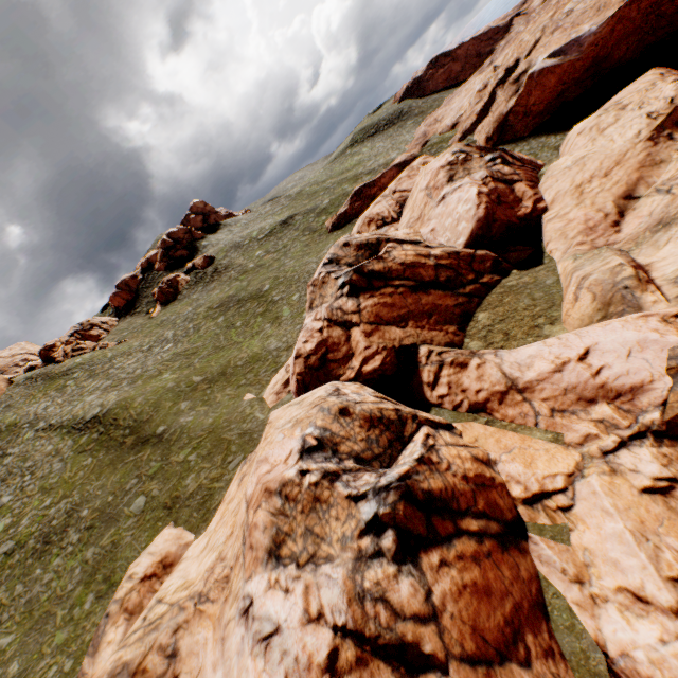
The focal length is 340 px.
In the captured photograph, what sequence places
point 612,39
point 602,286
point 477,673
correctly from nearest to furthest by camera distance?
point 477,673
point 602,286
point 612,39

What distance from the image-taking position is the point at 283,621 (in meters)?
9.52

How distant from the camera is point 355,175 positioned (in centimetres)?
6062

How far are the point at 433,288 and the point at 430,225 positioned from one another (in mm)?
10065

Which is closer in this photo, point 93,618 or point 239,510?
point 239,510

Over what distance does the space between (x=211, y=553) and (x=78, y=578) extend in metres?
12.9

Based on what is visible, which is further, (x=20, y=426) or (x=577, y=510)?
(x=20, y=426)

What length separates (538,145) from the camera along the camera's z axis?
35.8 m

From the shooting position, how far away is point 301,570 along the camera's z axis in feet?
34.8

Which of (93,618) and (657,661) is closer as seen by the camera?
(657,661)

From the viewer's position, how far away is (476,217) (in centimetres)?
2497

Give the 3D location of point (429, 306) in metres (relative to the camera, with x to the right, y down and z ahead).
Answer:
(5.99, -2.14, 22.42)

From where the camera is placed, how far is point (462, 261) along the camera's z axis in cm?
2430

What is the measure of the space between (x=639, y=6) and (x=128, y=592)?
6185 cm

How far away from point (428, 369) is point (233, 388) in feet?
58.9

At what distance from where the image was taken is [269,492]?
12.6 m

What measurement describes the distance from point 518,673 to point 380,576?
4.24 metres

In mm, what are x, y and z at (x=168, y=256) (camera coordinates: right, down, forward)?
(-32225, -15561, 64250)

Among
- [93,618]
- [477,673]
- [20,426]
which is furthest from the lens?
[20,426]

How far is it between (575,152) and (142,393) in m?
44.5

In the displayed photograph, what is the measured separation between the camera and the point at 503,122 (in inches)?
1560

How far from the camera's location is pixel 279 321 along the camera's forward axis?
35844 millimetres

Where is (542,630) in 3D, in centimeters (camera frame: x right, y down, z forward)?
(634, 907, 1053)
